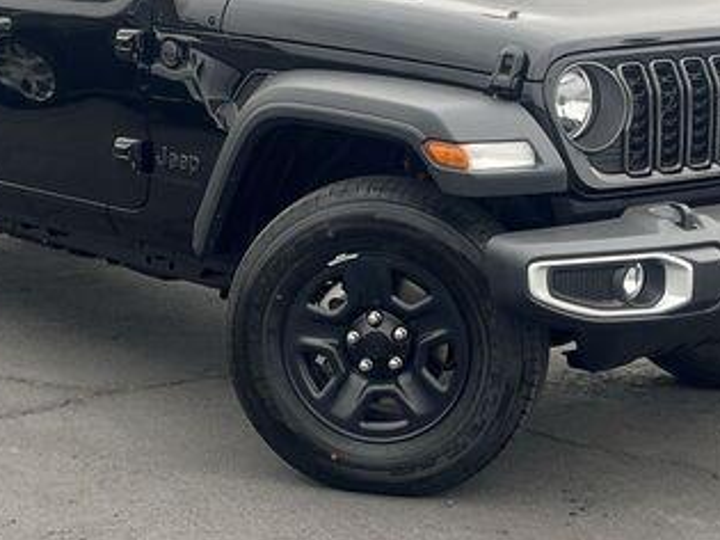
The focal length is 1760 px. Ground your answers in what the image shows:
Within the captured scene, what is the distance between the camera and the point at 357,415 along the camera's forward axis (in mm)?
4744

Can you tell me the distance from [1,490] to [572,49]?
6.38 ft

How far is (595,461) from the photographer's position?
17.2 ft

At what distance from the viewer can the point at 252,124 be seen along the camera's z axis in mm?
4783

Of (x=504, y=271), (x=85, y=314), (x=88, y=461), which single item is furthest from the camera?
(x=85, y=314)

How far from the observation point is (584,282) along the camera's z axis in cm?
431

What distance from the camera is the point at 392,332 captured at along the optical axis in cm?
465

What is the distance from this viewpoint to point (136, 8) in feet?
17.3

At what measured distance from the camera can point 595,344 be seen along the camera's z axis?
4577 mm

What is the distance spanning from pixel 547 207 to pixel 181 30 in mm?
1313

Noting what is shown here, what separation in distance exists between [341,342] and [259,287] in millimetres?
265

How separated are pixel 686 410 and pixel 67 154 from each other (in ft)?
7.11

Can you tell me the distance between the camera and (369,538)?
4.52m

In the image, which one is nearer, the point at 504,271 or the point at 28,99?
the point at 504,271

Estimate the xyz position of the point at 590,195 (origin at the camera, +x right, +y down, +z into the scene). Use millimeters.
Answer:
(586, -189, 4494)

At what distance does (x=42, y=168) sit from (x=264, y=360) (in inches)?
52.1

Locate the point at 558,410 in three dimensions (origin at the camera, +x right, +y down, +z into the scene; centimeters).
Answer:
(64, 45, 574)

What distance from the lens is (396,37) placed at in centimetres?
463

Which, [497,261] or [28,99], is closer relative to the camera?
[497,261]

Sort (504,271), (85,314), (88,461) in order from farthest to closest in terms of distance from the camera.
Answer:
(85,314) > (88,461) > (504,271)

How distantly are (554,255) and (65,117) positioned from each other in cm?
196

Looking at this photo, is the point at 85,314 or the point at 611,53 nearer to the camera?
the point at 611,53

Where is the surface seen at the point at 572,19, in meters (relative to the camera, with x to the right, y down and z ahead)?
(0.56, -0.66, 4.61)
